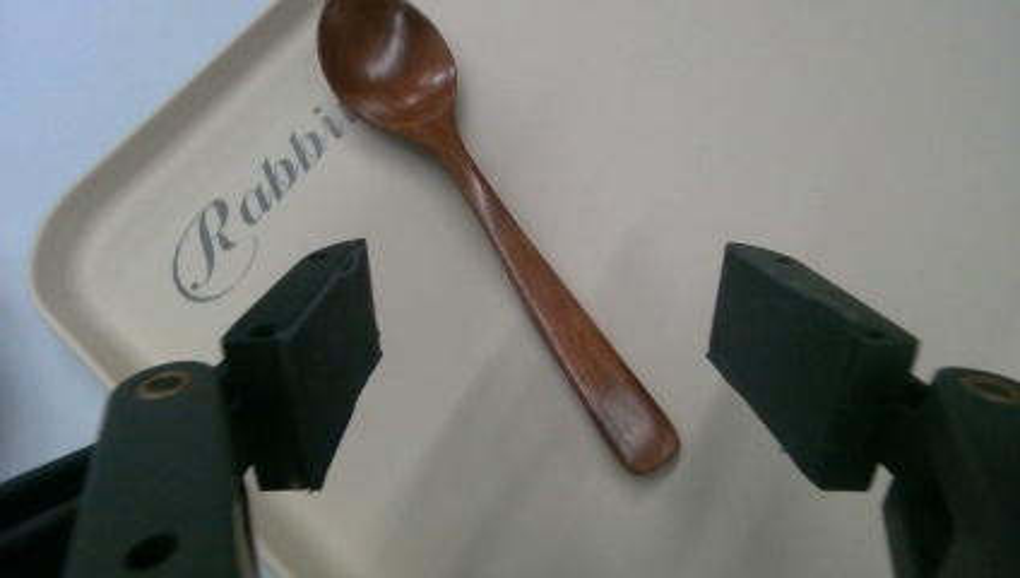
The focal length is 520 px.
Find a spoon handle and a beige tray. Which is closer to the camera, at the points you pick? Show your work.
Spoon handle: at (636, 427), depth ≈ 12.9 cm
Beige tray: at (797, 126), depth ≈ 15.8 cm
Compare the depths: 12.9 < 15.8
Closer to the camera: spoon handle
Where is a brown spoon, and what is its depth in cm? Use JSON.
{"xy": [383, 51], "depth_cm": 17.9}
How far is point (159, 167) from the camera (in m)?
0.185
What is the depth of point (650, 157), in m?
0.161
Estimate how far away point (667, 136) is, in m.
0.163
